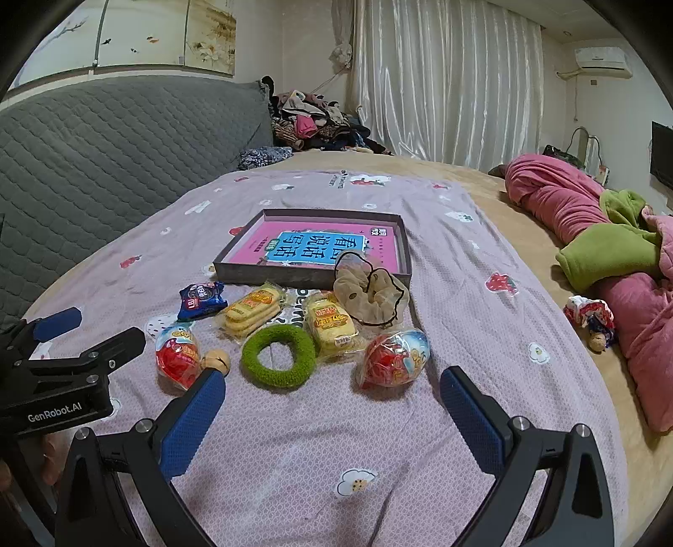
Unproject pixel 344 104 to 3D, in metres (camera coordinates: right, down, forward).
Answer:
(0.105, -1.971, 2.166)

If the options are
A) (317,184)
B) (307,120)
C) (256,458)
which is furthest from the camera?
(307,120)

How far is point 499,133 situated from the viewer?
197.3cm

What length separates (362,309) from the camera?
285 millimetres

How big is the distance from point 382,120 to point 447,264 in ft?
7.76

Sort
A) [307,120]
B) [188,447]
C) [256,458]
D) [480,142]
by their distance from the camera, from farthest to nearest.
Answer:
[480,142] > [307,120] > [256,458] > [188,447]

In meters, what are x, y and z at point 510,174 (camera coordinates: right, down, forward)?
(0.678, -0.460, 0.742)

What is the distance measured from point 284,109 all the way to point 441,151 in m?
1.59

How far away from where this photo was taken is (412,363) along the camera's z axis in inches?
8.28

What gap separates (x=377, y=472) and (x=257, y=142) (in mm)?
1720

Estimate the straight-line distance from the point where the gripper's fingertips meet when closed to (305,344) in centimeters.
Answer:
12.8

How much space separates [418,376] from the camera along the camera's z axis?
0.24 metres

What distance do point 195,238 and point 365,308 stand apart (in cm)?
42.8

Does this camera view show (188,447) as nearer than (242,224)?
Yes

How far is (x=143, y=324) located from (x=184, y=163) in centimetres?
86.7

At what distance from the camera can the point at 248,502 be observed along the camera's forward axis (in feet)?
0.46

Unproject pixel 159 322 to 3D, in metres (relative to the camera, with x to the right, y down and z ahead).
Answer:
(-0.241, 0.039, 0.296)

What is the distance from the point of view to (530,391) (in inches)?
8.05

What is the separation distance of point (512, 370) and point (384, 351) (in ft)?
0.53

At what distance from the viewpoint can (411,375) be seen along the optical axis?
212 mm

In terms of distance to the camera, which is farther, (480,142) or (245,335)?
(480,142)

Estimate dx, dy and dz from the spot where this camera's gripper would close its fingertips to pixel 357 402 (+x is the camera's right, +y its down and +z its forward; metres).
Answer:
(0.020, 0.060, 0.089)

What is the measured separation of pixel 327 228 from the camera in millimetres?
529

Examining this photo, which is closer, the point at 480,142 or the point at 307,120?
the point at 307,120

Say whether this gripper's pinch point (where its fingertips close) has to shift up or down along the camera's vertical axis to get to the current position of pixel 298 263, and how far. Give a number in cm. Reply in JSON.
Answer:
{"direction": "up", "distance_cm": 8.7}

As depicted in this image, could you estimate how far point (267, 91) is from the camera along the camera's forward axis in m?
1.44

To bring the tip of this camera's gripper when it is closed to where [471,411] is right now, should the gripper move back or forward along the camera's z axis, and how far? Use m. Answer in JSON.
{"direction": "back", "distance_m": 0.054}
